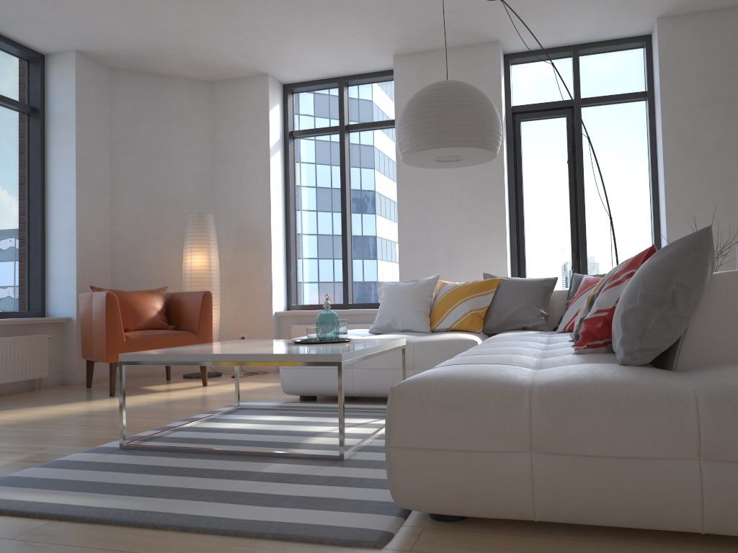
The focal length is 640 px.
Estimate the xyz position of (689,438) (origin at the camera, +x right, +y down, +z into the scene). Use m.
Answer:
(0.81, 0.41, 1.61)

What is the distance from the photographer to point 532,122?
241 inches

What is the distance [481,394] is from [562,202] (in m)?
4.60

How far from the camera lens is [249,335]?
6.41m

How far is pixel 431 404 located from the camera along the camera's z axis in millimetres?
1809

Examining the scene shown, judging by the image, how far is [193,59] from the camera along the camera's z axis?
6.03 metres

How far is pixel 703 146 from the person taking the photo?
524 centimetres

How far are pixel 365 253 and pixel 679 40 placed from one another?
3.38 metres

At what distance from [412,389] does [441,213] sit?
4.16 meters

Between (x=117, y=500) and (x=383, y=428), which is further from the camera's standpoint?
(x=383, y=428)

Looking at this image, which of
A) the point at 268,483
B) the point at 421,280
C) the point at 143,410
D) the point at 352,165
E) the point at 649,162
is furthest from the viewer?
the point at 352,165

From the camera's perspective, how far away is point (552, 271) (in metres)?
6.01

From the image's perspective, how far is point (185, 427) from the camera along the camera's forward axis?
340cm

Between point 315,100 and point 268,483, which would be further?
point 315,100

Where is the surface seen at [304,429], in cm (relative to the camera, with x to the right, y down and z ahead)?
(-33, 78, 327)

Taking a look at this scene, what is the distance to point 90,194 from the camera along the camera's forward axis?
19.2 feet

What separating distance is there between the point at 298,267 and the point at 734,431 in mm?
5481

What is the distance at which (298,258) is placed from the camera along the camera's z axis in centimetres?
679

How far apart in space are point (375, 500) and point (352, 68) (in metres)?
5.14

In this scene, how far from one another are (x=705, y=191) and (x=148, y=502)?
4.90 meters

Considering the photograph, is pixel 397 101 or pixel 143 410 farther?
pixel 397 101

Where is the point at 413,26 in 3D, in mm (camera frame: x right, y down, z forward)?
(377, -2128, 5430)

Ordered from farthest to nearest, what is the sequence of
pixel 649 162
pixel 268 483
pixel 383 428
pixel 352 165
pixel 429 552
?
pixel 352 165
pixel 649 162
pixel 383 428
pixel 268 483
pixel 429 552
